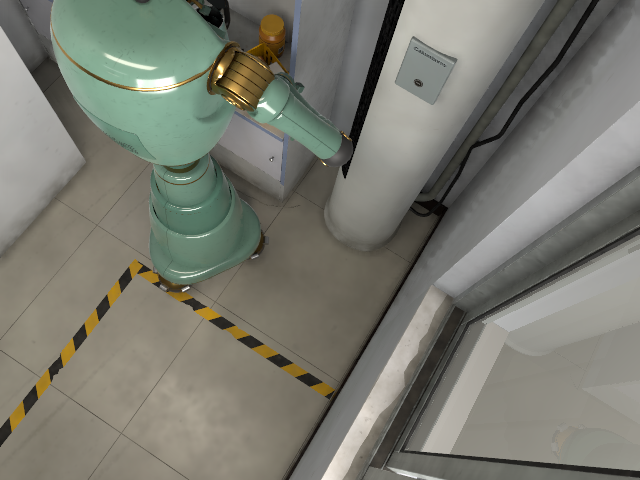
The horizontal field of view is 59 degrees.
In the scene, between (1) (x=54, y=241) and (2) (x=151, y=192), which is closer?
(2) (x=151, y=192)

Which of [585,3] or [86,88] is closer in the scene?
[86,88]

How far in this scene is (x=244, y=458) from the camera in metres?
2.277

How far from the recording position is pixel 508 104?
1873 millimetres

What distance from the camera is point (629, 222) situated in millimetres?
830

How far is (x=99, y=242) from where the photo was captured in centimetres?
251.1

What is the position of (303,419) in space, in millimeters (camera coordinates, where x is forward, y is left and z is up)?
(2350, 69, -751)

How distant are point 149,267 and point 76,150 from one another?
616mm

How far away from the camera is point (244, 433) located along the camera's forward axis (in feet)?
7.574

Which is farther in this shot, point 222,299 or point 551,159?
point 222,299

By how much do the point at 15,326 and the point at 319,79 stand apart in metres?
1.620

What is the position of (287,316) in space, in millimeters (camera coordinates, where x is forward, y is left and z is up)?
(2487, 144, -339)

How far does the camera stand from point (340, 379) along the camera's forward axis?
2419 mm

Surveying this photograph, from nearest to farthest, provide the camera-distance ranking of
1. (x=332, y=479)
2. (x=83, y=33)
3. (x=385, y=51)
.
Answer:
1. (x=83, y=33)
2. (x=332, y=479)
3. (x=385, y=51)

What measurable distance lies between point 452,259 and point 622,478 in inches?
38.79

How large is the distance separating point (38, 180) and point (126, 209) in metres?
0.380

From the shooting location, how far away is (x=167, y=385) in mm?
2340

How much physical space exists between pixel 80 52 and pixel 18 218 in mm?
1564

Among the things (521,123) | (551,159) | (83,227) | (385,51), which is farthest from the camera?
(83,227)

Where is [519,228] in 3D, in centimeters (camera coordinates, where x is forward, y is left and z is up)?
(109.5, -38.9, 2.2)

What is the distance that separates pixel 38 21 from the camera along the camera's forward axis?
2481 mm

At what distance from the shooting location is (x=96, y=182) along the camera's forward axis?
2.603m

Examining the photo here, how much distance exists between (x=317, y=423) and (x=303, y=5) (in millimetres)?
1596
